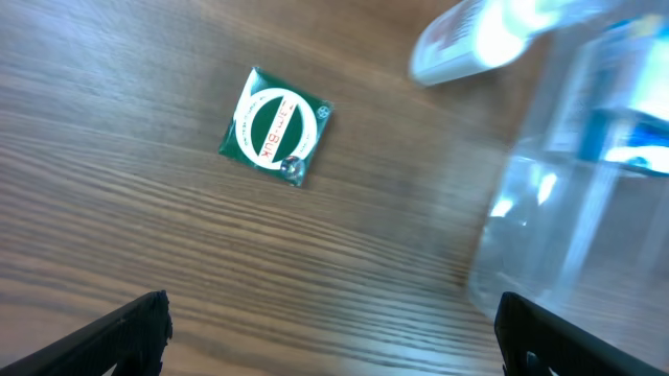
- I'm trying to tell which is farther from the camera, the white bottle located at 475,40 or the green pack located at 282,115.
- The green pack
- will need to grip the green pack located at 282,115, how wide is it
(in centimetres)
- 5.9 cm
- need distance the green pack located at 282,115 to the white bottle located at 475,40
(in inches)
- 5.0 in
